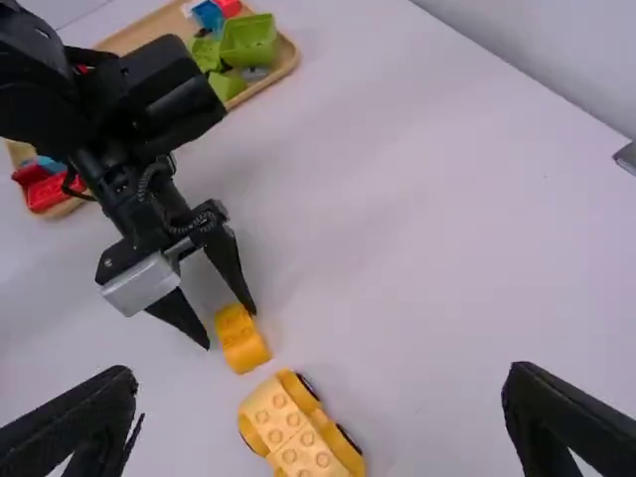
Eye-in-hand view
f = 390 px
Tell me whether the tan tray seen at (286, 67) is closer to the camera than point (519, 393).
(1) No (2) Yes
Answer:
1
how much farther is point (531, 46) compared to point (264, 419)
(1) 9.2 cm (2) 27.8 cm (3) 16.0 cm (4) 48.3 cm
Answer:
3
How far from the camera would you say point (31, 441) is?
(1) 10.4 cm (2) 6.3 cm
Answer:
2
